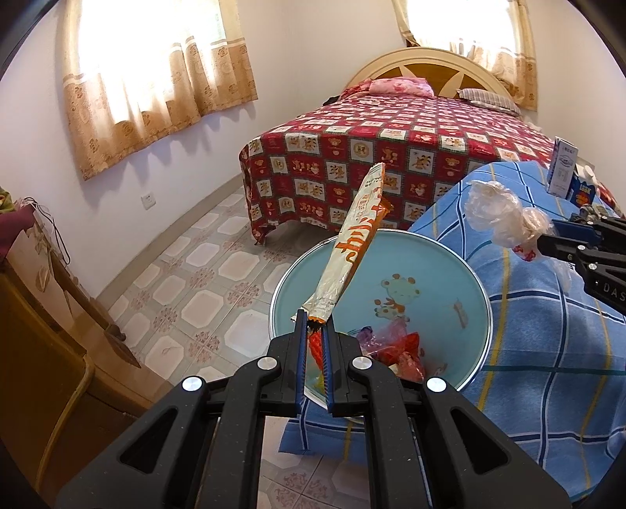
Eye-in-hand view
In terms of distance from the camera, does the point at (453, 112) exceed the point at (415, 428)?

yes

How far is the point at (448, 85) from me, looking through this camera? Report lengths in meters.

approximately 1.68 metres

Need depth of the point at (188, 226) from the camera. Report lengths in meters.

approximately 1.58 metres

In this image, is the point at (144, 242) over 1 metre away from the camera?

yes

